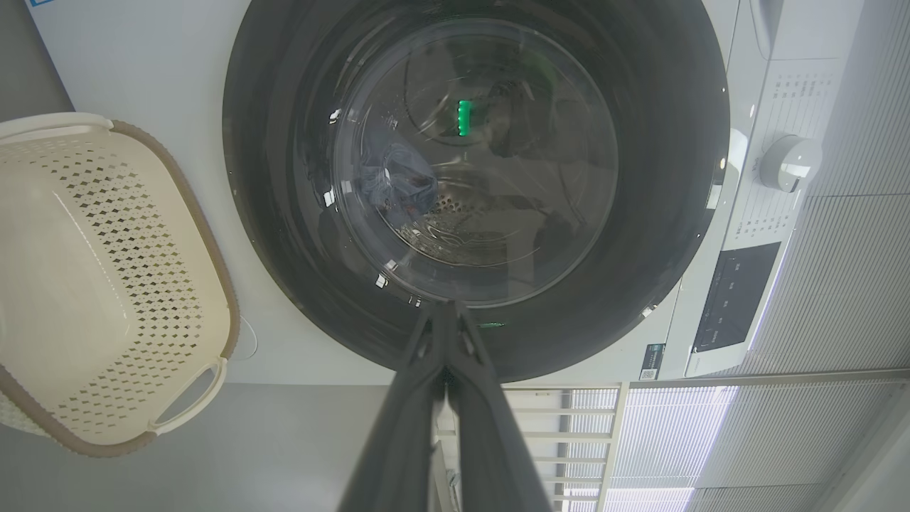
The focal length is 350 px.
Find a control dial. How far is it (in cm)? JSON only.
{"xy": [791, 161], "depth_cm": 32.8}
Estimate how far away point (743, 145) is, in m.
0.335
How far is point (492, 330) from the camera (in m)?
0.415
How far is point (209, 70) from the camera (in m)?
0.335
